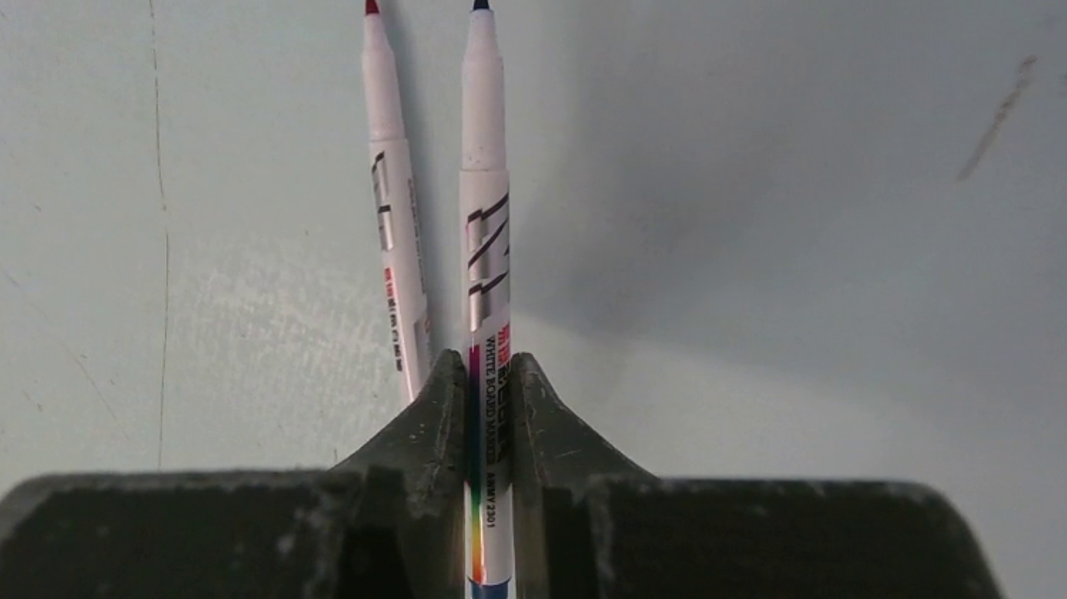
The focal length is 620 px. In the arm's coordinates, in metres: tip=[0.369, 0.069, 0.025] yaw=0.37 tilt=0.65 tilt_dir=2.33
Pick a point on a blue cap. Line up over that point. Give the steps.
Blue cap: pixel (490, 596)
Spot straight below the gripper: (511, 337)
Error right in the picture ≈ 0.007 m (measured in the arm's xy plane; from this camera angle, the point appears left of the landing spot)
Error up in the picture ≈ -0.042 m
Picture right, in the arm's axes = (cos(yaw), sin(yaw)) = (cos(0.37), sin(0.37)) = (0.932, 0.362)
Picture up, in the arm's axes = (-sin(yaw), cos(yaw)) = (-0.362, 0.932)
Move = error right · picture right + error up · picture up = 0.007 · (0.932, 0.362) + (-0.042) · (-0.362, 0.932) = (0.022, -0.037) m
Goal = tip + move = (0.369, 0.069) + (0.022, -0.037) = (0.391, 0.032) m
Length of the move = √(0.022² + (-0.037)²) = 0.043 m
Lined up already (within 0.02 m)? 0.043 ≥ 0.02, so no
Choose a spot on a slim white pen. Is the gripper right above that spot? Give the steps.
Slim white pen: pixel (389, 142)
Spot straight below the gripper: (511, 337)
Error right in the picture ≈ -0.029 m
Error up in the picture ≈ 0.053 m
Picture right, in the arm's axes = (cos(yaw), sin(yaw)) = (cos(0.37), sin(0.37)) = (0.932, 0.362)
Picture up, in the arm's axes = (-sin(yaw), cos(yaw)) = (-0.362, 0.932)
Move = error right · picture right + error up · picture up = -0.029 · (0.932, 0.362) + 0.053 · (-0.362, 0.932) = (-0.046, 0.039) m
Goal = tip + move = (0.369, 0.069) + (-0.046, 0.039) = (0.323, 0.108) m
Length of the move = √((-0.046)² + 0.039²) = 0.060 m
Lined up (within 0.02 m)? 0.060 ≥ 0.02, so no
